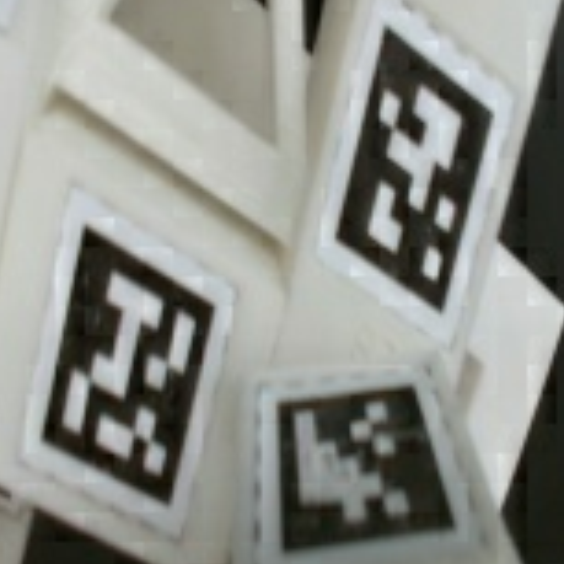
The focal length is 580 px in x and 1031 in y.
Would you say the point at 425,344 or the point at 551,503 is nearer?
the point at 425,344

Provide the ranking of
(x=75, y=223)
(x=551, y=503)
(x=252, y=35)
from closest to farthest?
1. (x=75, y=223)
2. (x=252, y=35)
3. (x=551, y=503)

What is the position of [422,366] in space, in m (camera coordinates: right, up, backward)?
(0.021, -0.007, -0.088)

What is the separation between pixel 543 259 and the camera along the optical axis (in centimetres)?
18.9

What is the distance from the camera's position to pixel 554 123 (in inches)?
7.27

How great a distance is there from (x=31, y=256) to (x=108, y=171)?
12 mm

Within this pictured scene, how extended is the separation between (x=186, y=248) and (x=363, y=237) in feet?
0.082

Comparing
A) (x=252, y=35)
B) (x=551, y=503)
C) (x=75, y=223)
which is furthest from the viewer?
(x=551, y=503)

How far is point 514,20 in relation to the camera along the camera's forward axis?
0.276 feet

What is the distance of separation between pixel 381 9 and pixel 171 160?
3.1 cm

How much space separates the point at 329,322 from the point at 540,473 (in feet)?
0.479

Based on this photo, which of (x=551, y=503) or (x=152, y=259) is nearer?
(x=152, y=259)

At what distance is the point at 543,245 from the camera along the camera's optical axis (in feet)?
0.620

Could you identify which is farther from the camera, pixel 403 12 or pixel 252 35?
pixel 252 35

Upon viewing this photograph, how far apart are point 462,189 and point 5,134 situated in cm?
6.2

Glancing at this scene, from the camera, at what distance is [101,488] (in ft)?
0.283

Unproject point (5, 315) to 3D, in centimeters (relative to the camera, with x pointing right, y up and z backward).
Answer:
(-3.6, -0.2, -7.9)

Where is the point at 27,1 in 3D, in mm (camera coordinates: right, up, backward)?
(-35, 22, -85)

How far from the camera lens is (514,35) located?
0.276ft

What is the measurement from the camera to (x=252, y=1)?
152 millimetres

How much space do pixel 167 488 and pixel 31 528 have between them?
124mm

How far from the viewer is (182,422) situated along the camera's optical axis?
8.7 centimetres

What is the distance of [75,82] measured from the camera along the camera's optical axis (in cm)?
7.8
